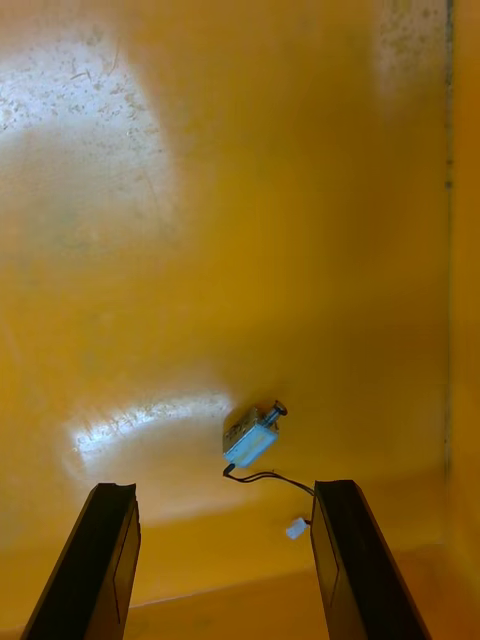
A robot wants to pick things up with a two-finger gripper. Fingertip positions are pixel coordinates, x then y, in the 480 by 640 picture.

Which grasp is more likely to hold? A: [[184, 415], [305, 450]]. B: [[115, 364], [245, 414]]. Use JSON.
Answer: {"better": "A", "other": "finger_hits_object"}

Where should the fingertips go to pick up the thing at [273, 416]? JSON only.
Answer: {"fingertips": [[207, 416], [278, 454]]}

